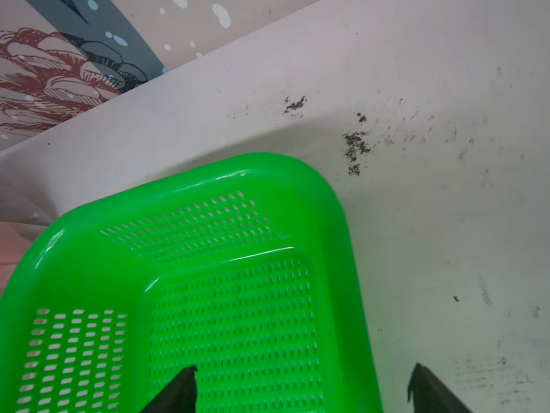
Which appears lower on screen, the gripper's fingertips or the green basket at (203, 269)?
the gripper's fingertips
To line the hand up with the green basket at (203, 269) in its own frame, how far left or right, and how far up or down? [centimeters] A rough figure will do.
10 centimetres to the left / 7 centimetres down
